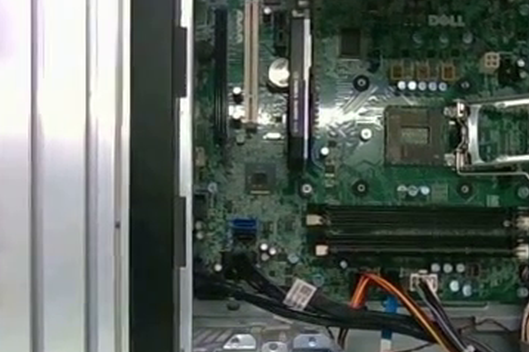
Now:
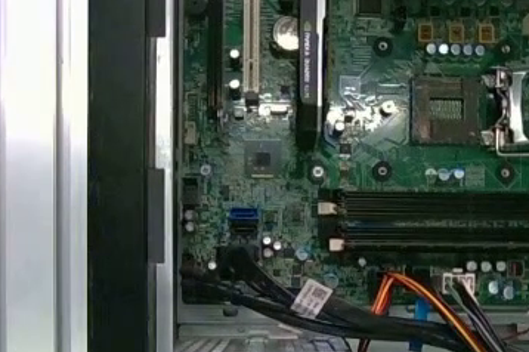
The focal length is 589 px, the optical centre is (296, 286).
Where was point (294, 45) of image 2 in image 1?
[286, 82]
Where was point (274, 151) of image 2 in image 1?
[269, 171]
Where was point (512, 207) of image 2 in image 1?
[469, 218]
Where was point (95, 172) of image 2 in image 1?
[134, 199]
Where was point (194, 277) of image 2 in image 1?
[204, 277]
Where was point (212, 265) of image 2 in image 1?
[217, 267]
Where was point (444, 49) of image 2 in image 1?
[412, 85]
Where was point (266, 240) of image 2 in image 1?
[263, 246]
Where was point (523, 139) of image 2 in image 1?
[479, 161]
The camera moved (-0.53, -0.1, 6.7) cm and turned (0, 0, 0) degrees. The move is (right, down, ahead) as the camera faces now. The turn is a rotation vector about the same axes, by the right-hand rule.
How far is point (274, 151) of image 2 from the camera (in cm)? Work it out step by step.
Match in image 1: (269, 171)
Lens distortion: small
With the camera's turn undone = (269, 171) rotated by (0, 0, 0) degrees = (269, 171)
Disparity in y = 171 − 151 = 20 px
Pixels from centre = 171 − 286 = -115 px
Depth = (focal length × move down − pixels from centre × move ahead) ÷ disparity = (589 × (-0.1) − (-115) × 6.7) ÷ 20 = (-58.9 − (-770.5)) ÷ 20 = 711.6 ÷ 20 = 35.6 cm
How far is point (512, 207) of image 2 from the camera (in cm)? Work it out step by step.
Match in image 1: (469, 218)
Lens distortion: small
With the camera's turn undone = (469, 218) rotated by (0, 0, 0) degrees = (469, 218)
Disparity in x = 469 − 512 = -43 px
Pixels from centre = 469 − 296 = 173 px
Depth = (focal length × move right − pixels from centre × move ahead) ÷ disparity = (589 × (-0.53) − 173 × 6.7) ÷ (-43) = (-312.17 − 1159.1) ÷ (-43) = -1471.27 ÷ (-43) = 34.2 cm
